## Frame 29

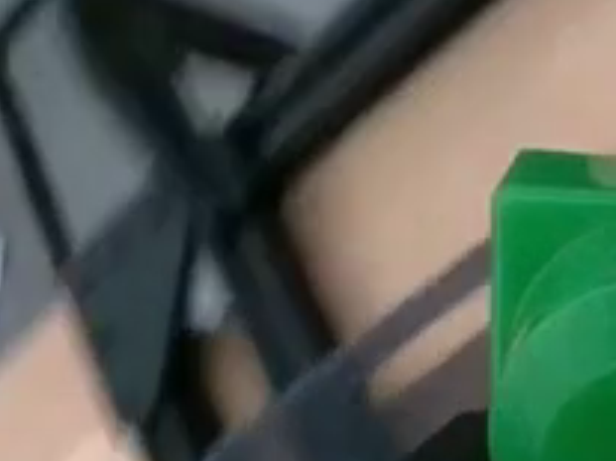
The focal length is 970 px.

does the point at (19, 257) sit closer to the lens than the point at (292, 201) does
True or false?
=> false
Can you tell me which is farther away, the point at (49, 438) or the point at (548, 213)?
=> the point at (49, 438)
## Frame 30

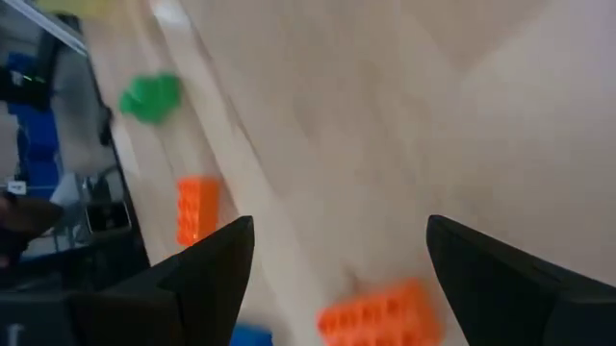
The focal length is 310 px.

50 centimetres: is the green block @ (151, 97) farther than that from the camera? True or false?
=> false
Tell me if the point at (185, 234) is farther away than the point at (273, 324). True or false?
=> true
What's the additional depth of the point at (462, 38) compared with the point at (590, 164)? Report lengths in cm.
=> 2.8 centimetres
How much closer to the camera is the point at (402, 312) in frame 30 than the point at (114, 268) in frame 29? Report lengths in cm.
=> 16.6 centimetres
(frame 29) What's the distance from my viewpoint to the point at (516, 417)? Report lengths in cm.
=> 7.1 centimetres
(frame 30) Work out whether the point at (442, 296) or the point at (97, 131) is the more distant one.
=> the point at (97, 131)
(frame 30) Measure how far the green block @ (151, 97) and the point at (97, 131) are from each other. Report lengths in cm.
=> 22.5 centimetres
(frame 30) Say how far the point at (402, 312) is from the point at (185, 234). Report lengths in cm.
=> 19.6 centimetres
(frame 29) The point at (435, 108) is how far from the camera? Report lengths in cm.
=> 26.7 centimetres
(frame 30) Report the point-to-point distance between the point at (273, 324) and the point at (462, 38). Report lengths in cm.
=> 21.9 centimetres
